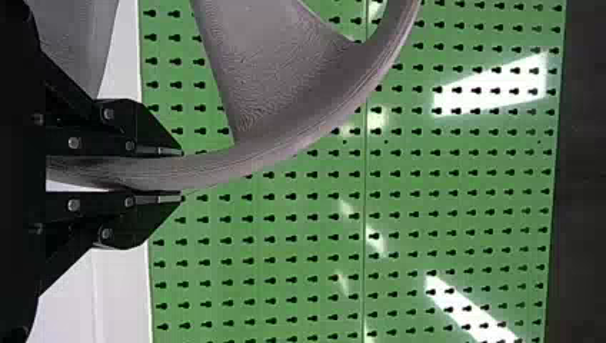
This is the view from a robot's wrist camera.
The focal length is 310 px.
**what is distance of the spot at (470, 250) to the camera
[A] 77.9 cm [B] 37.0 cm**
[A] 77.9 cm

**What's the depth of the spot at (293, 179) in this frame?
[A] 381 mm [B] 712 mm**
[B] 712 mm

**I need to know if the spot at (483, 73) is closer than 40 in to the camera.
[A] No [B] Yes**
[B] Yes

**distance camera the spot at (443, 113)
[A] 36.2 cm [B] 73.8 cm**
[B] 73.8 cm

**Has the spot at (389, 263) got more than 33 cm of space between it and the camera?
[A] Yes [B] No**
[A] Yes

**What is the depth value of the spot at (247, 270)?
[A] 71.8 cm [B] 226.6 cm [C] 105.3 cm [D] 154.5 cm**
[A] 71.8 cm

